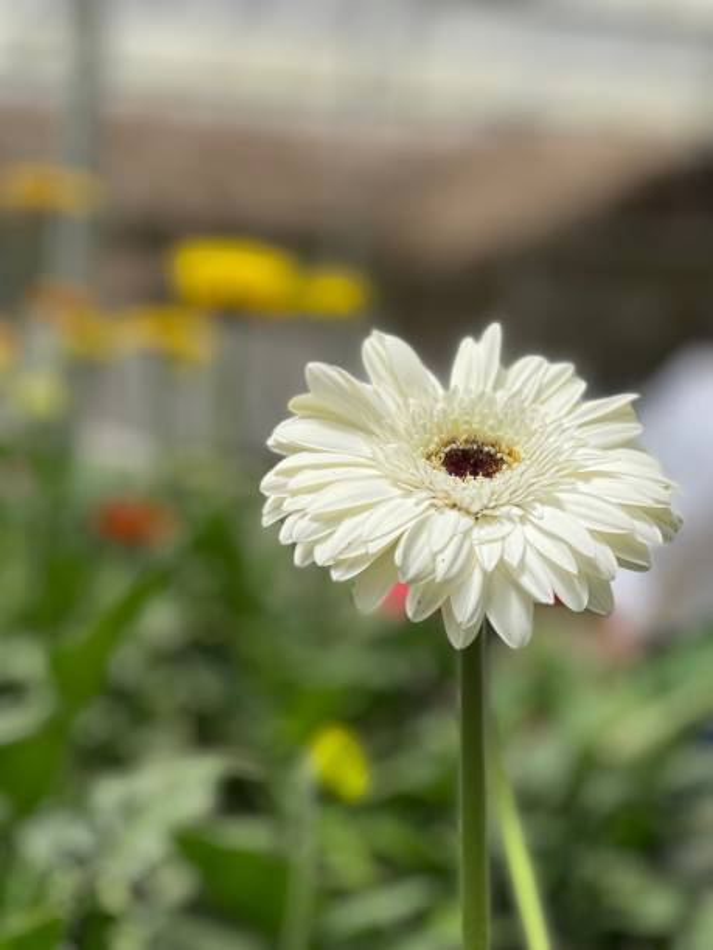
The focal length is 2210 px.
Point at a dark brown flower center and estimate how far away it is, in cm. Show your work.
Location: (473, 458)
Edge pixels: (431, 458), (518, 460)
Span in the image = sqrt((518 - 431)^2 + (460 - 458)^2) = 87 px
True span ≈ 2.2 cm
Depth = focal length * true span / span in the image = 2210 * 2.2 / 87 = 55.9 cm
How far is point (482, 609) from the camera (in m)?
0.516
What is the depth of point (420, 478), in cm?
54.5
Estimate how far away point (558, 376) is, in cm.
58.5
